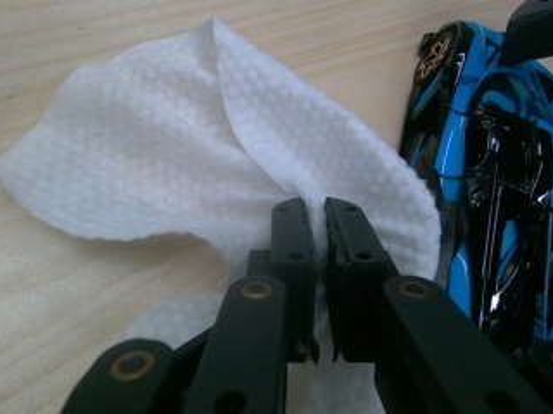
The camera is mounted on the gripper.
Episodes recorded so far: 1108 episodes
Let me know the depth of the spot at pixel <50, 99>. 0.100 m.
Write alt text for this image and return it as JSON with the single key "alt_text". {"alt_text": "Black gripper fingers pinching a white textured cloth on a light wooden surface, beside a blue and black toy car"}
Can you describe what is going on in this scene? A black two-fingered gripper reaches in from the bottom of the view and has its fingers on a crumpled, textured white cloth. The cloth lies on a light wood-grain surface. To the right is a shiny blue and black toy car, partly cut off by the edge of the photo.
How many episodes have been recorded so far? 1108 episodes
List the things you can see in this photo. Gripper, white textured cloth, toy car, wooden surface
